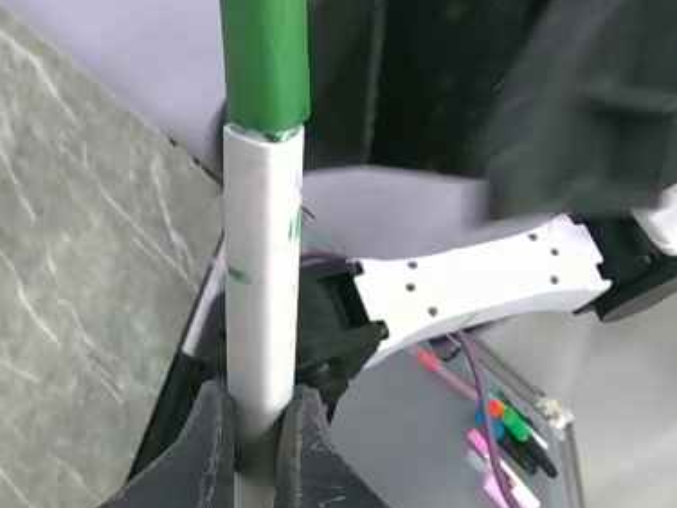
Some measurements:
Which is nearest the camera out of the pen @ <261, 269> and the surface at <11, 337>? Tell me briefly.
The pen @ <261, 269> sits closer.

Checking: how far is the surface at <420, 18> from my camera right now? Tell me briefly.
Its depth is about 7.8 in.

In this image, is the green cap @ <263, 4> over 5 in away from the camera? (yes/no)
no

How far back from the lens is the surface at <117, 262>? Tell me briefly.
About 21.3 in from the camera.

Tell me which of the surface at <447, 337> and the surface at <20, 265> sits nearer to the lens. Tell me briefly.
The surface at <20, 265> sits closer.

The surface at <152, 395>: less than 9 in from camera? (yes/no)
no

